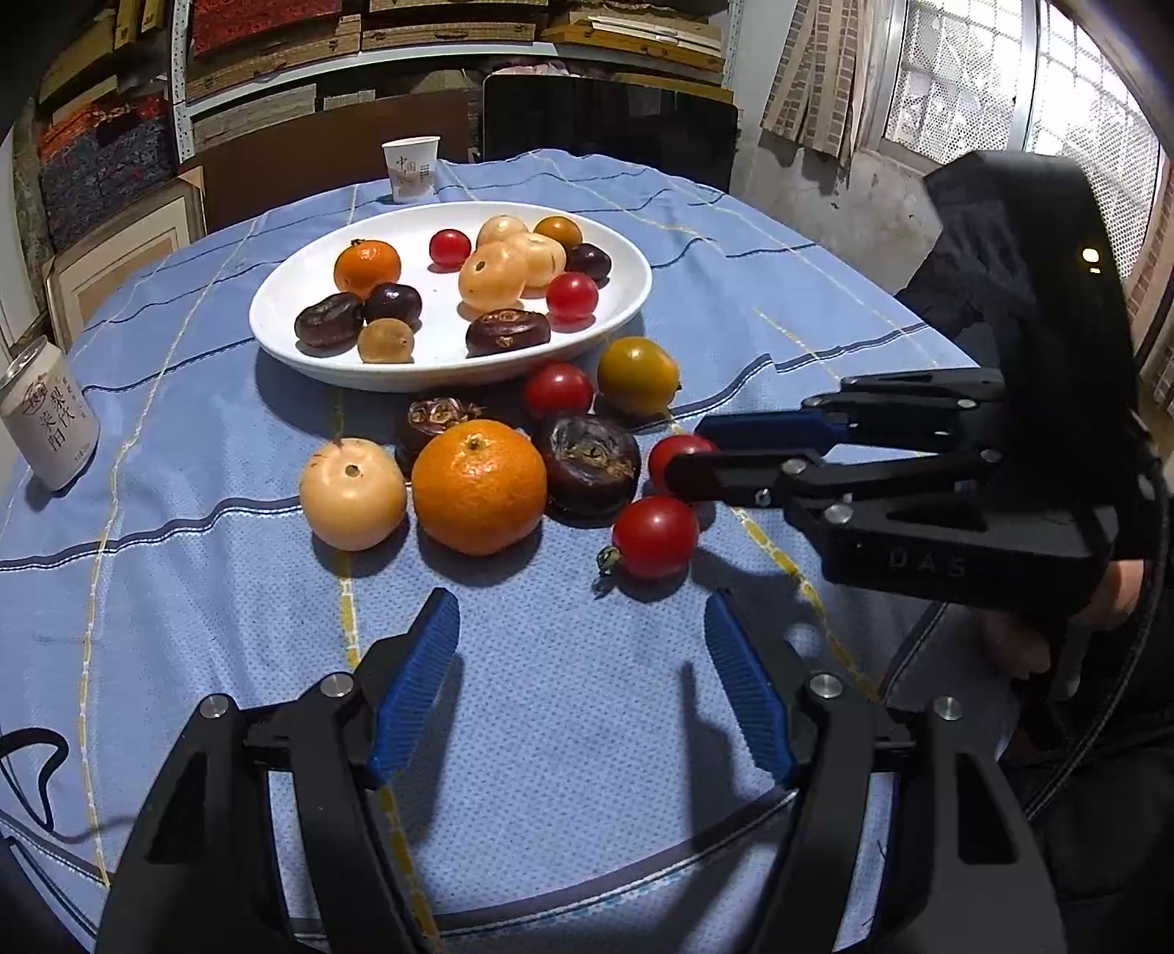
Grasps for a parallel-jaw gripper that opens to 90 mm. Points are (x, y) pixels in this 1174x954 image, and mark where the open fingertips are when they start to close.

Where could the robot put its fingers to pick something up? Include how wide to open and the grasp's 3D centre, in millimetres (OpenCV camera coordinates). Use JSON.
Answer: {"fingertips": [[403, 557], [548, 462]], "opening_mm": 66, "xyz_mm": [-36, 8, 158]}

